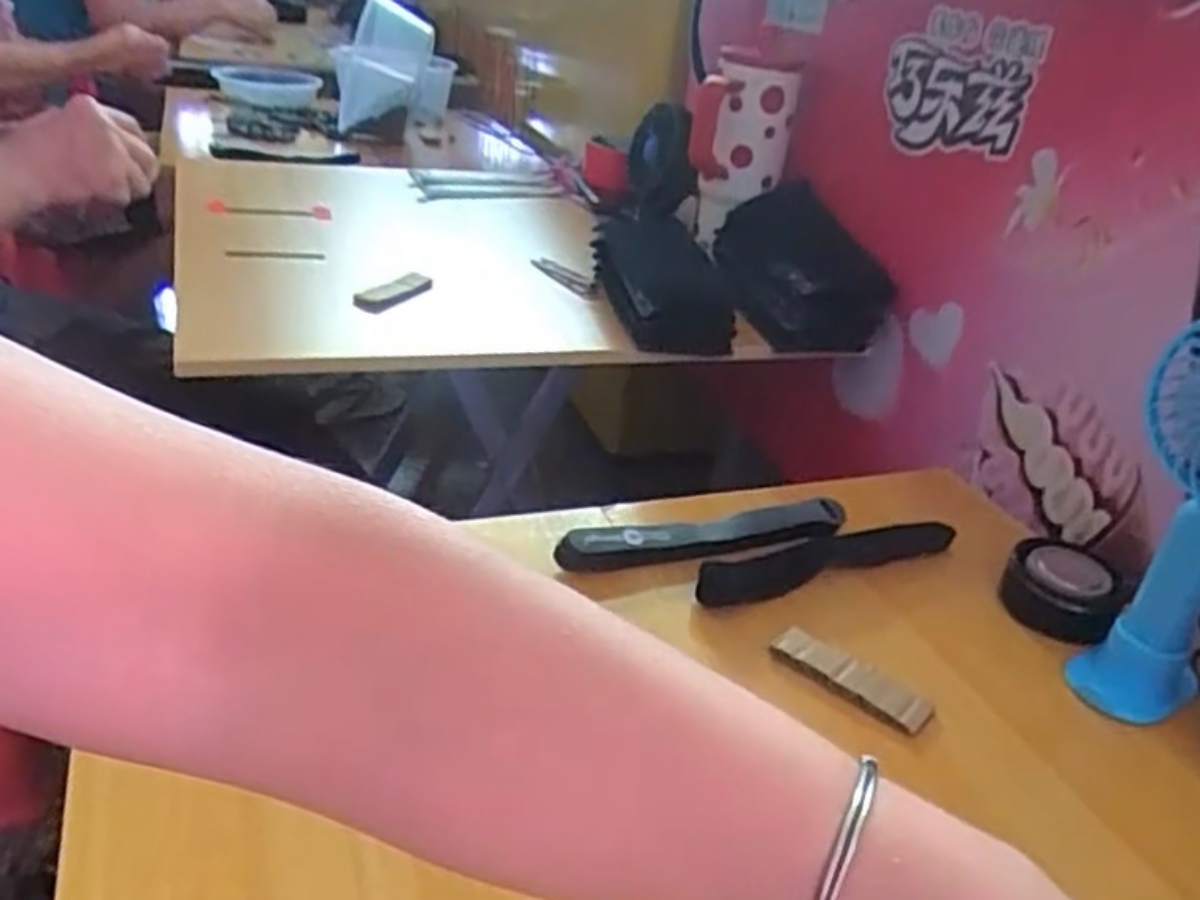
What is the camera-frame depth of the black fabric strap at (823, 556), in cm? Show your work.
Edges: (695, 590), (955, 532)
Physical span parallel to the image plane ≈ 16.8 cm
Span in pixels = sqrt((955 - 695)^2 + (590 - 532)^2) = 266 px
Focal length ≈ 930 px
Depth = focal length * physical span / span in pixels = 930 * 16.8 / 266 = 58.7 cm
